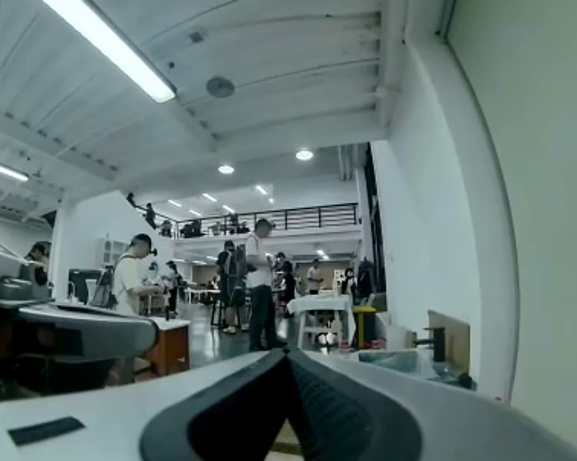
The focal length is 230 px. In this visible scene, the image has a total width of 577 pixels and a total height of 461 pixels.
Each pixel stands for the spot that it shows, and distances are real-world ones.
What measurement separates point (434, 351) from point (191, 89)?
264.5 cm

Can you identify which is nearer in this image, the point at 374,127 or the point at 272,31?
the point at 272,31

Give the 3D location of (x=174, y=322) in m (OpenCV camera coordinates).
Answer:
(-1.267, 1.027, 2.294)

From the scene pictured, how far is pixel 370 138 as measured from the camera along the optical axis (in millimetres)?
2313

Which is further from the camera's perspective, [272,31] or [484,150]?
[272,31]

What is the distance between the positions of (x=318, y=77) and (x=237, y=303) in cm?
349.0

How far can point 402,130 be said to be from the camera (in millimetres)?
1743

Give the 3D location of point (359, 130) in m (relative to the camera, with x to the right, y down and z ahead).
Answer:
(0.744, -1.051, 2.257)

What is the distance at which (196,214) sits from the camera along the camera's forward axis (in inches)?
192.46

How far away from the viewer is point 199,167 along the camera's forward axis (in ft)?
9.604

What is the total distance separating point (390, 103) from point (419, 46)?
79.4 centimetres

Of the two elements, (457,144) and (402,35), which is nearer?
(457,144)

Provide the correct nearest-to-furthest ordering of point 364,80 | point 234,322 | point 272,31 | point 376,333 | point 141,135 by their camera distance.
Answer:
1. point 272,31
2. point 364,80
3. point 141,135
4. point 376,333
5. point 234,322

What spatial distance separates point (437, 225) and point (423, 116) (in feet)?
2.204

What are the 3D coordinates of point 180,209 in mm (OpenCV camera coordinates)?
(-2390, -467, 4819)

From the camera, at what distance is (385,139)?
2.304 metres

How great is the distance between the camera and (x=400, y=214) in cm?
213.9

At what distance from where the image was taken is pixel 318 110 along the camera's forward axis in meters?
2.284

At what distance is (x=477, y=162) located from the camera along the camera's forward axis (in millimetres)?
847

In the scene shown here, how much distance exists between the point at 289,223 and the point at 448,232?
4.073m

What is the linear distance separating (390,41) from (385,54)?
15.4cm

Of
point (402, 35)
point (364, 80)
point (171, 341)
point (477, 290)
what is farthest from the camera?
point (171, 341)

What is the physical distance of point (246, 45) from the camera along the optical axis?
1453 millimetres
